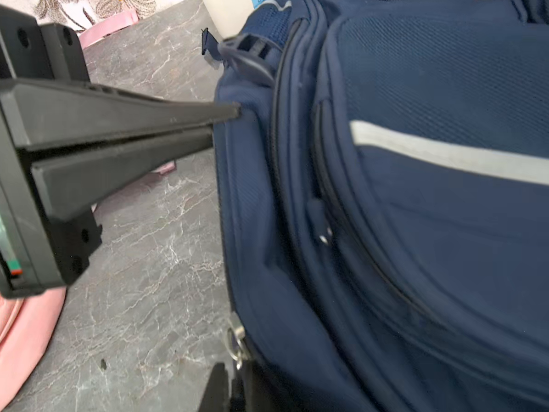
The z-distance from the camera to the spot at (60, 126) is 9 cm.
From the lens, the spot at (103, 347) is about 24 cm away.
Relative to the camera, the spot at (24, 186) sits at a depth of 9 cm.
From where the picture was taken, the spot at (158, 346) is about 23 cm away.
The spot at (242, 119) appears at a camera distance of 12 cm.
